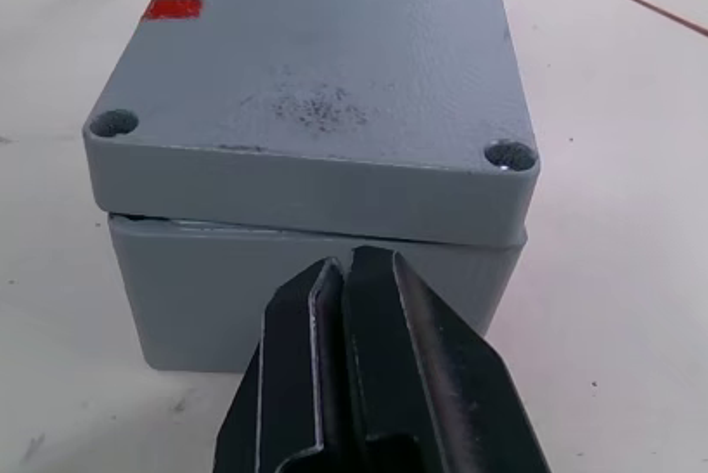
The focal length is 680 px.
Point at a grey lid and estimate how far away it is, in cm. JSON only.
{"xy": [336, 92], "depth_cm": 10.5}
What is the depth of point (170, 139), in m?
0.095
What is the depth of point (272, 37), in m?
0.118
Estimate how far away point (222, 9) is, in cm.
12.5
